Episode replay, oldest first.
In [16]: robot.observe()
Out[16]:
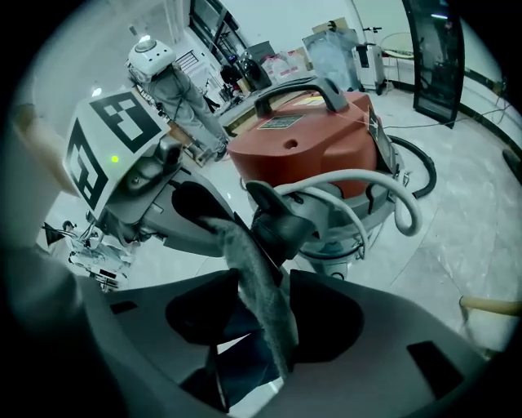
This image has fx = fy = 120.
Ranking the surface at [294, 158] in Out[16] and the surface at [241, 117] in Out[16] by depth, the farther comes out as the surface at [241, 117] in Out[16].
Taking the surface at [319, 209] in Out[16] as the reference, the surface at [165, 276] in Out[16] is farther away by seventy-two centimetres.
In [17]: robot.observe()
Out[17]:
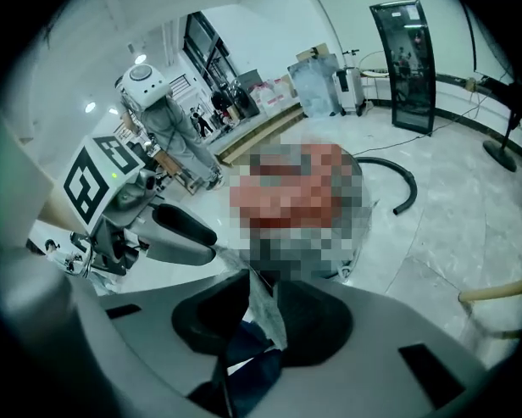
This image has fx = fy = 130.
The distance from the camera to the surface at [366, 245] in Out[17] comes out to forty-four centimetres.
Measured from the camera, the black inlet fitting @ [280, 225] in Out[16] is eleven centimetres away.
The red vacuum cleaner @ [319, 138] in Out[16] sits nine centimetres from the camera.
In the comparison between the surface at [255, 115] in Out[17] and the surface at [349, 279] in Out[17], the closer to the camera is the surface at [349, 279] in Out[17].
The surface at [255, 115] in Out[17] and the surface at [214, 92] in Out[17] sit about three hundred sixty-three centimetres from each other.
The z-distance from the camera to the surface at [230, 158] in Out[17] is one hundred sixty-six centimetres.
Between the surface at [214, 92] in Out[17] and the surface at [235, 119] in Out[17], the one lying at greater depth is the surface at [214, 92] in Out[17].
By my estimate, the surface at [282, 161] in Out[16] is ten centimetres from the camera.
